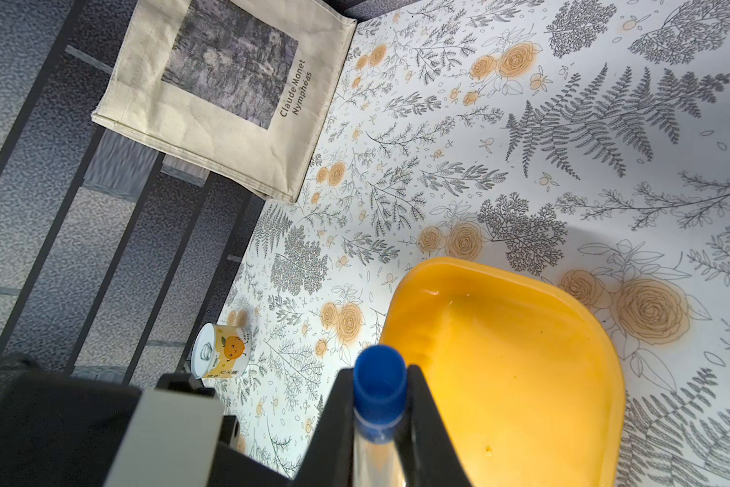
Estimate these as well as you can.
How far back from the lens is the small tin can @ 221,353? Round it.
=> 48 centimeters
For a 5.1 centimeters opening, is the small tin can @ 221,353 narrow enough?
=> nope
